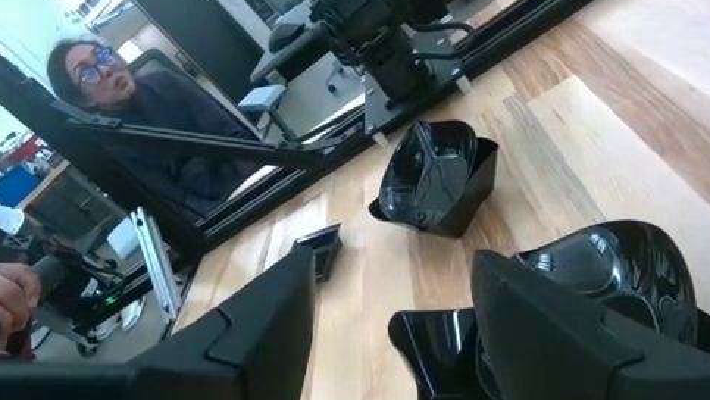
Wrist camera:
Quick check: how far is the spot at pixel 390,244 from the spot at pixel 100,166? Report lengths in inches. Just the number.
15.1
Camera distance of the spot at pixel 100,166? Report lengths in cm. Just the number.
56.7
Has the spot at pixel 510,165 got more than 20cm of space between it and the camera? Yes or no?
Yes
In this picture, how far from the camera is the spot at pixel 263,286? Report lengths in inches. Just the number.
3.3
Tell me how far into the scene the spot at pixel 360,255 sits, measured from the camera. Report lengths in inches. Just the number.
16.3
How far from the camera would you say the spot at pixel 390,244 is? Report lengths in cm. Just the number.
39.8
